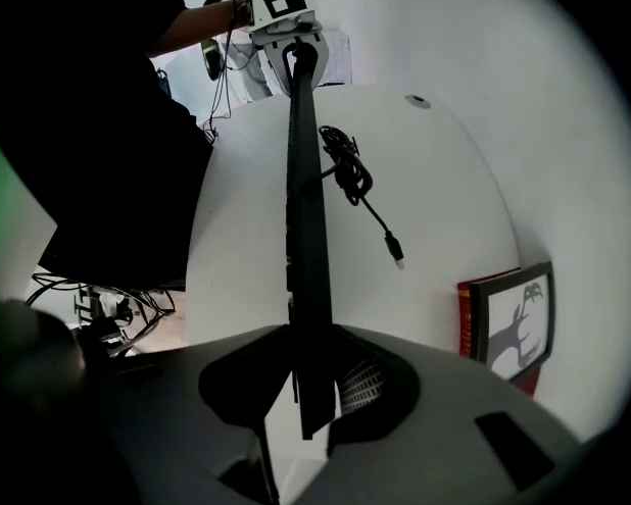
### which of the surface at (435,341) and the keyboard near (304,199) does the camera see from farther away
The surface at (435,341)

### What's the length of the vector from the surface at (423,315) to the keyboard near (304,199)? A rough figure will do.
Approx. 200 mm

### Estimate depth: the surface at (197,310). A rough figure will do.
Approx. 212 mm

### Check if the surface at (373,250) is closer to camera than the surface at (246,192). Yes or no?
Yes

